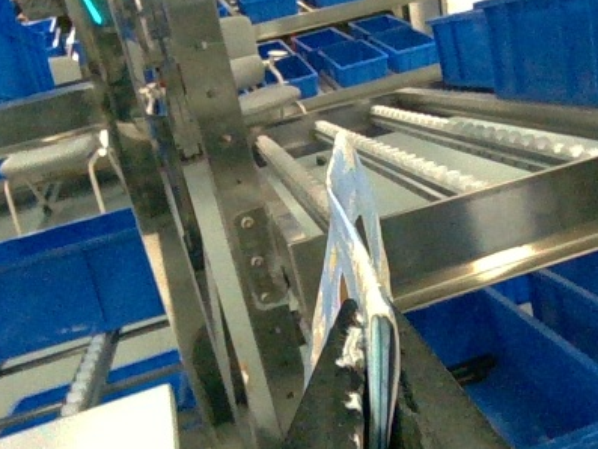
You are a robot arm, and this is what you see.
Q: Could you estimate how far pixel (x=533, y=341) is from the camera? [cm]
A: Close to 107.1 cm.
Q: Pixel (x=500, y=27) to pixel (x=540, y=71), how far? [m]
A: About 0.108 m.
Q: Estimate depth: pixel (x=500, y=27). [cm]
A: Roughly 94.6 cm.
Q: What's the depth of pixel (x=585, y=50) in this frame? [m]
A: Roughly 0.781 m from the viewpoint.
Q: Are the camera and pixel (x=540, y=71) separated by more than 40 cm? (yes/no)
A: yes
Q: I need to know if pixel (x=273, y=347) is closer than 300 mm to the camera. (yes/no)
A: no
